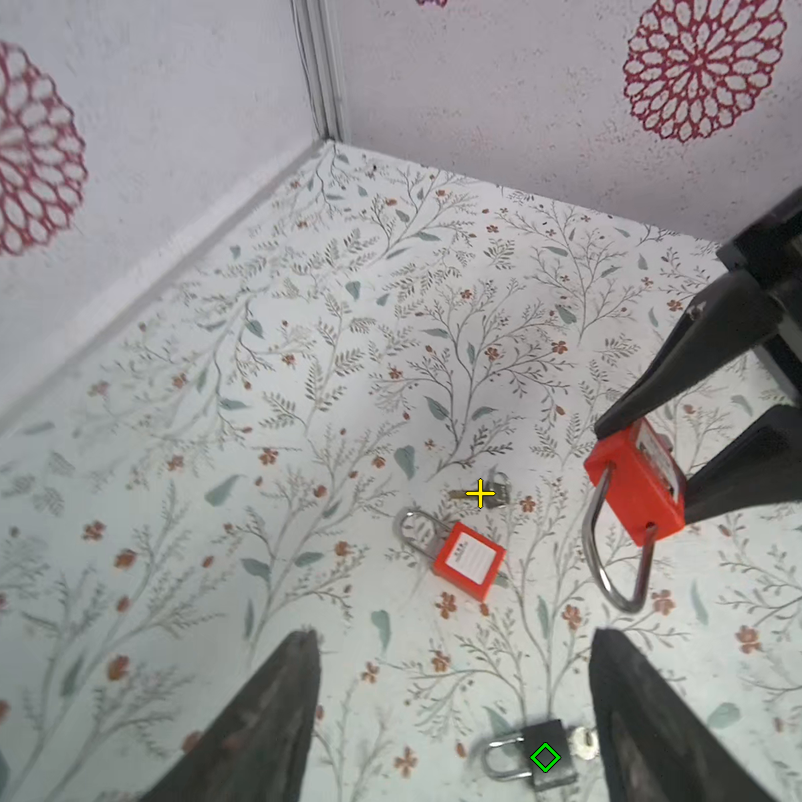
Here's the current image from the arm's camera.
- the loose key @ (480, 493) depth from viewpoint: 0.394 metres.
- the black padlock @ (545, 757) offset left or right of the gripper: 0.060 metres right.
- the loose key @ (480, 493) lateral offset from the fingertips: 0.026 metres right.
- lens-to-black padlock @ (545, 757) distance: 0.284 metres.
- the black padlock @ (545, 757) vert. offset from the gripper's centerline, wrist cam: 0.230 metres down.
